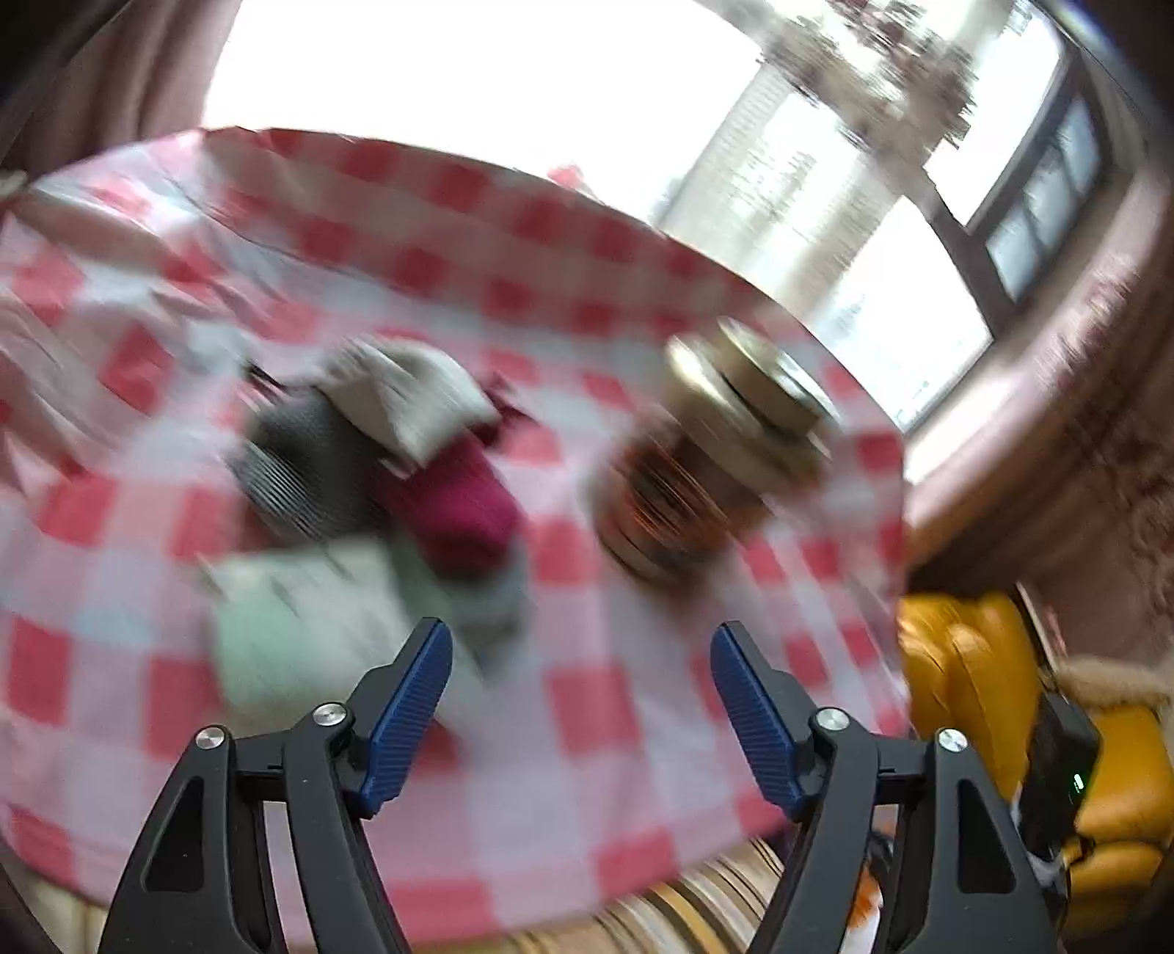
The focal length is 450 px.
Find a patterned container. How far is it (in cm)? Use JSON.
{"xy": [705, 470], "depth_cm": 24.7}
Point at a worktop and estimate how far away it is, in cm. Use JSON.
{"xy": [661, 698], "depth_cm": 24.9}
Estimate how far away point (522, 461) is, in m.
0.33
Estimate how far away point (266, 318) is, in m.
0.29
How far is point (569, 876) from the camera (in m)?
0.16
